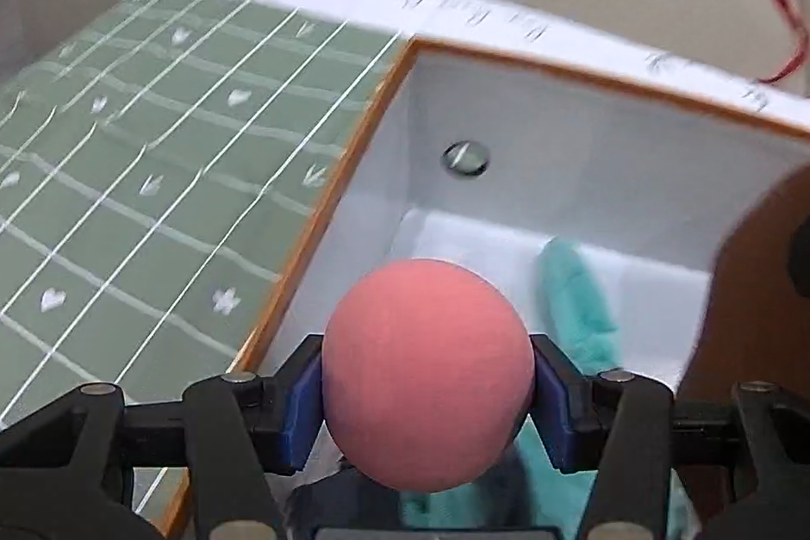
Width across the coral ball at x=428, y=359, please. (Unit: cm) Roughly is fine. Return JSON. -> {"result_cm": 4}
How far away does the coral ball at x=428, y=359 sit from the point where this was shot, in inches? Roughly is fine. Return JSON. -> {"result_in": 4}
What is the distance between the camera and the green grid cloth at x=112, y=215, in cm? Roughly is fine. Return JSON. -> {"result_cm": 34}
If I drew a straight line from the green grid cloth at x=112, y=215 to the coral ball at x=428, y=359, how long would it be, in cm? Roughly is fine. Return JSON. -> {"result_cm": 30}
